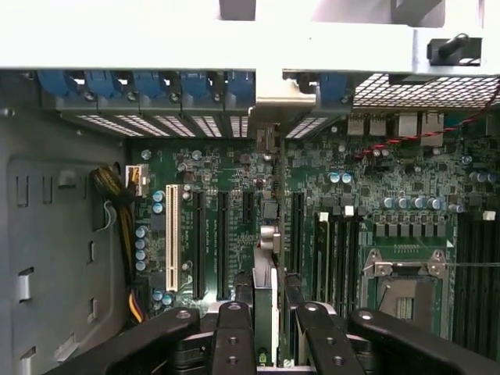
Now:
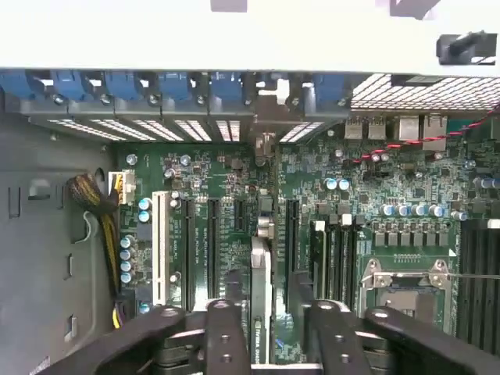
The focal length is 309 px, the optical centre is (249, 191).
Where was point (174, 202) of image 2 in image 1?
[186, 195]
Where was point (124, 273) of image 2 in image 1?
[139, 262]
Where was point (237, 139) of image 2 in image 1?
[246, 135]
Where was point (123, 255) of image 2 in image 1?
[137, 245]
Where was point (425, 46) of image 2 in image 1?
[417, 49]
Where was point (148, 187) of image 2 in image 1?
[161, 180]
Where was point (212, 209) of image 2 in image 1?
[222, 201]
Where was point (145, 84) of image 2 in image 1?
[167, 83]
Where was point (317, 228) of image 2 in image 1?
[321, 219]
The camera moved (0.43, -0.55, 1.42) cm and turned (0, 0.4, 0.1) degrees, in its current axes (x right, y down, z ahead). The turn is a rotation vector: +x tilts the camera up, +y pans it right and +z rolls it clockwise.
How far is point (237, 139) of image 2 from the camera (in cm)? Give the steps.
Match in image 1: (246, 135)
Lens distortion: small
With the camera's turn undone = (246, 135) rotated by (0, -0.4, -0.1) degrees = (244, 135)
Parallax in x = 244 - 237 = 7 px, too small to triangulate
Depth by eye ≈ 21.9 cm
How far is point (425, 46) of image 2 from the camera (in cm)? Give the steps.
Match in image 1: (417, 49)
Lens distortion: small
With the camera's turn undone = (417, 49) rotated by (0, -0.4, -0.1) degrees = (414, 49)
Parallax in x = 414 - 425 = -11 px
Pixels from centre = 414 - 249 = 165 px
Depth = (focal length · move right - pixels from centre · move ahead) / parallax = (309 · 0.43 - 165 · 1.42) / (-11) = (132.87 - 234.3) / (-11) = -101.43 / (-11) = 9.2 cm
